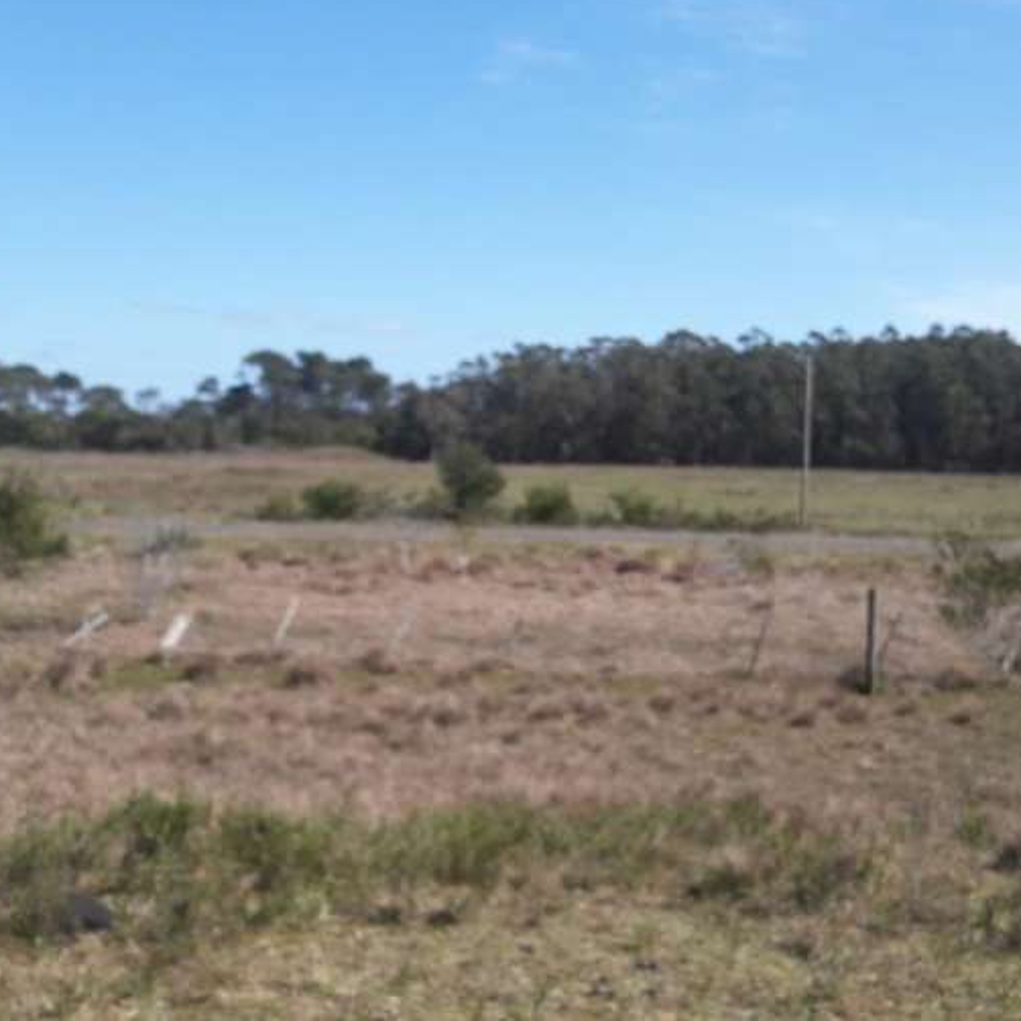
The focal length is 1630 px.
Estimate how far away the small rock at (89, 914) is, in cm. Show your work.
Edge pixels: (59, 916), (114, 916)
Physical span ≈ 22.2 cm
Span in the image = 114 − 59 = 55 px
Depth = focal length × physical span / span in the image = 1630 × 22.2 / 55 = 657.9 cm
